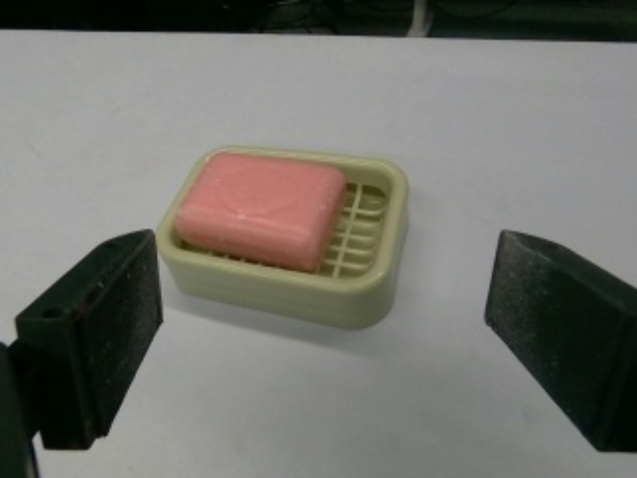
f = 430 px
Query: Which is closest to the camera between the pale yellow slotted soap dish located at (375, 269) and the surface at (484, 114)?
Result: the pale yellow slotted soap dish located at (375, 269)
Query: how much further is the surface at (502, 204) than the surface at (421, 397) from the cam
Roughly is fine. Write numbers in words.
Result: six centimetres
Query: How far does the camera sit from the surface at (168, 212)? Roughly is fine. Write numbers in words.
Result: twenty-three centimetres
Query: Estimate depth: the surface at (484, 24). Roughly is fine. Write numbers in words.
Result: one hundred nineteen centimetres
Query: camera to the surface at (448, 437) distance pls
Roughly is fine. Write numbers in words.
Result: eighteen centimetres
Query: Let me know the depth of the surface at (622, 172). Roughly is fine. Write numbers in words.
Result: twenty-five centimetres
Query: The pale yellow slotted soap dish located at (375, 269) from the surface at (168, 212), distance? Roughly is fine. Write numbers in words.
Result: eleven centimetres
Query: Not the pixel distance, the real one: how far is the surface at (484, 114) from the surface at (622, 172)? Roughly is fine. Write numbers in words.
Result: nine centimetres
